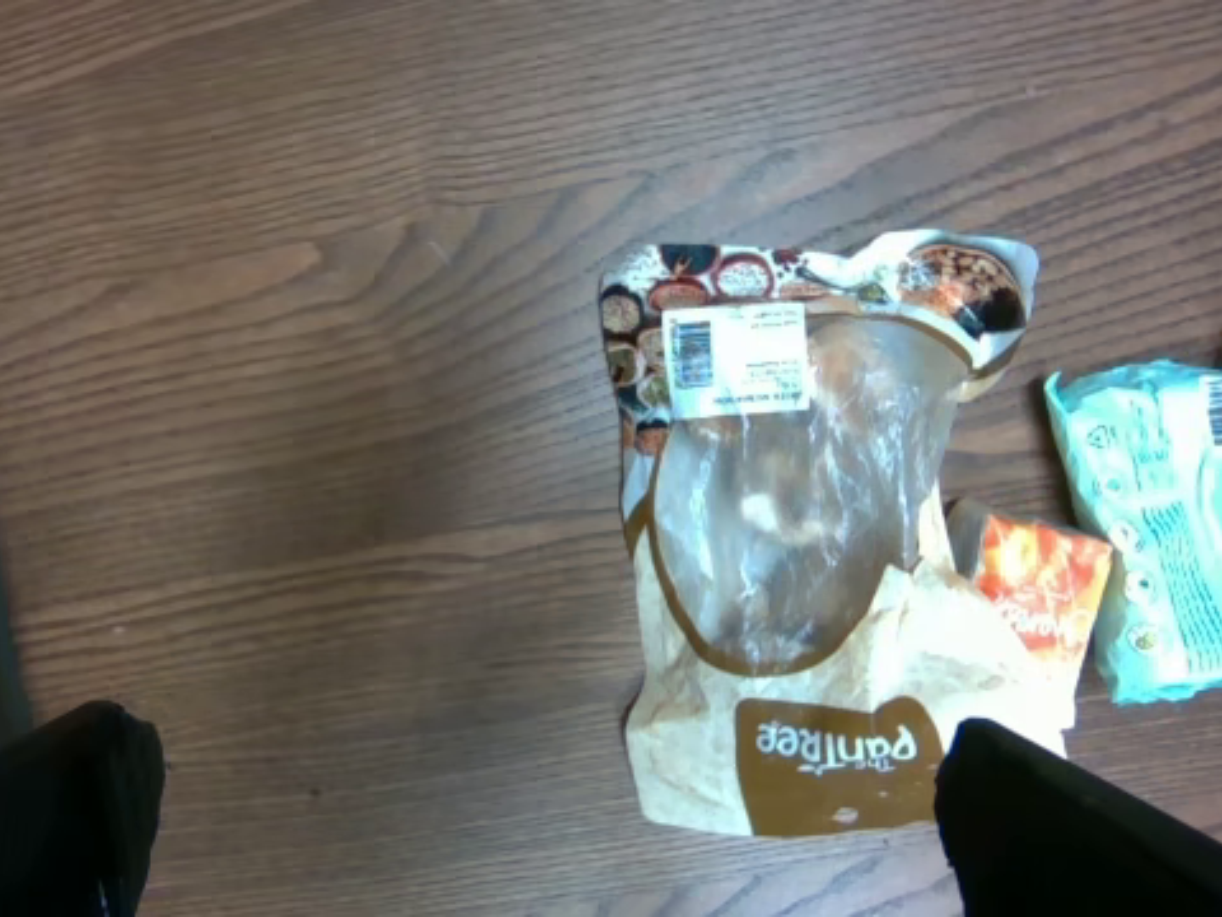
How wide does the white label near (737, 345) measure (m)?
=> about 0.047m
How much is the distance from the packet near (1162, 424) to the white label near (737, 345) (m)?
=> about 0.160m
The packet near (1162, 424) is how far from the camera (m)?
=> about 0.297m
